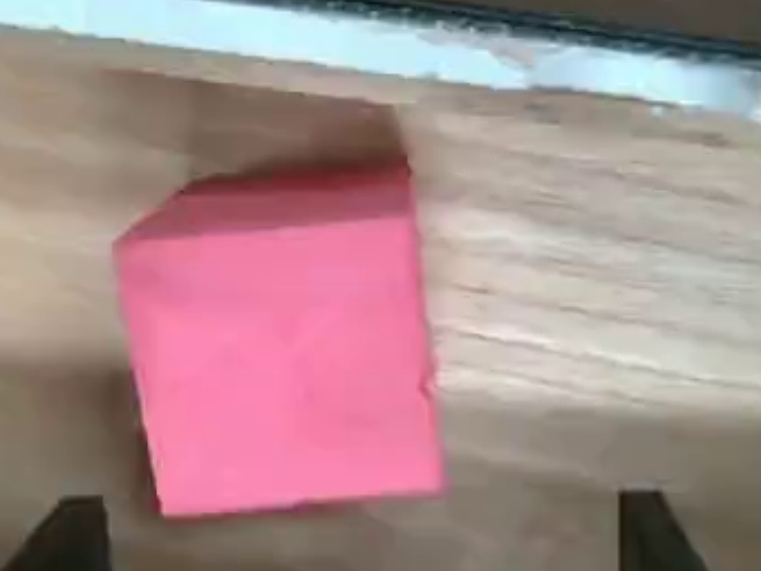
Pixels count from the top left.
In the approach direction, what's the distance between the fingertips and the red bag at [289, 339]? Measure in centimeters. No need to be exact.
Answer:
1 centimeter
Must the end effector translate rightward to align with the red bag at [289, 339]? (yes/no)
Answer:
no
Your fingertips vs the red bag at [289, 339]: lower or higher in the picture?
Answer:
lower
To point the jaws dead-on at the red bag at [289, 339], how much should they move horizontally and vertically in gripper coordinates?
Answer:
left 1.6 cm, up 2.6 cm
